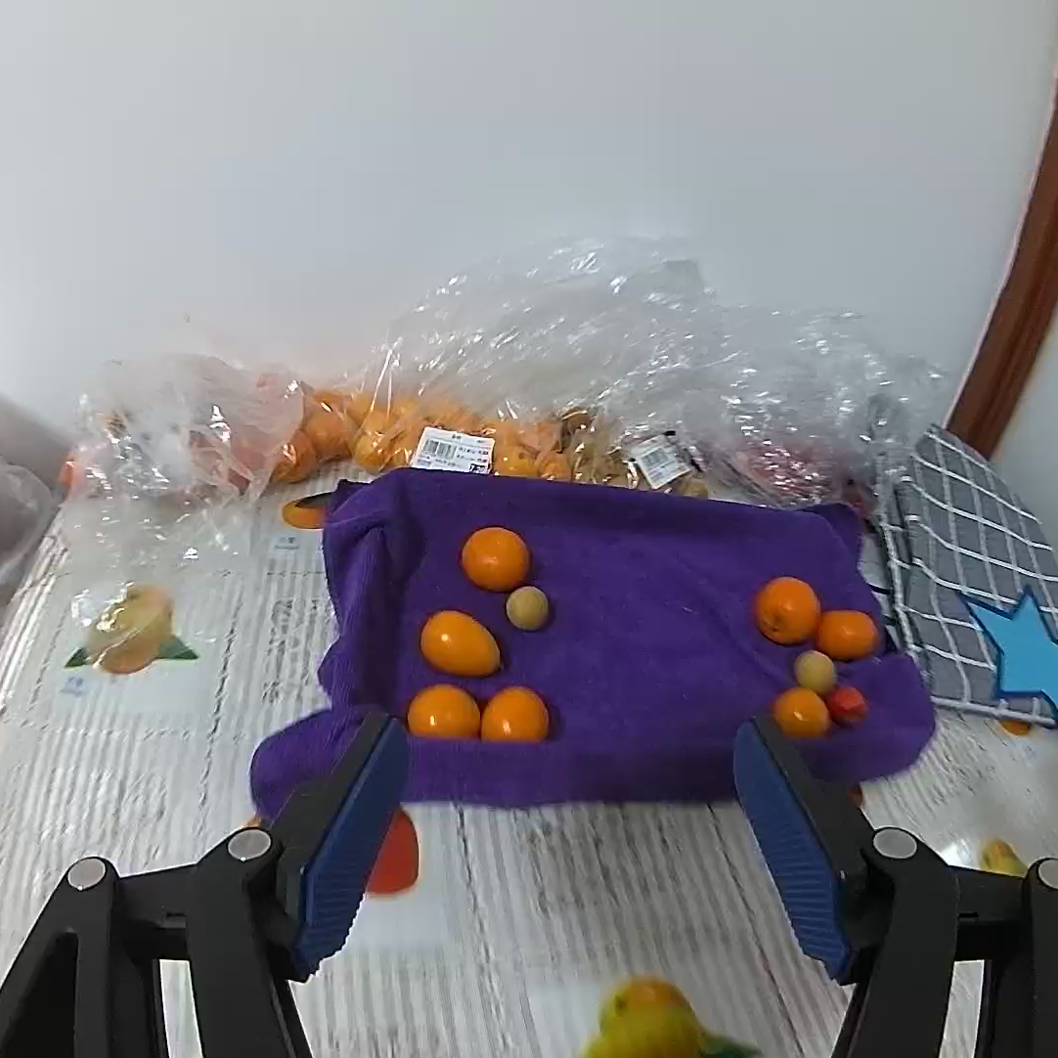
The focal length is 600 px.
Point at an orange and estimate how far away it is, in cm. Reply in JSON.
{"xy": [785, 607], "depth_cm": 36.0}
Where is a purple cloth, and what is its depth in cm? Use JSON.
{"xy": [649, 665], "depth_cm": 34.7}
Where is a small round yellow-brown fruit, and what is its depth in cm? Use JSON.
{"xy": [524, 607], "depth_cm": 34.2}
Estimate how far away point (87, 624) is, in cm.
26.2
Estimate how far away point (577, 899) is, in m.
0.24
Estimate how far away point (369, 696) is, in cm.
26.9
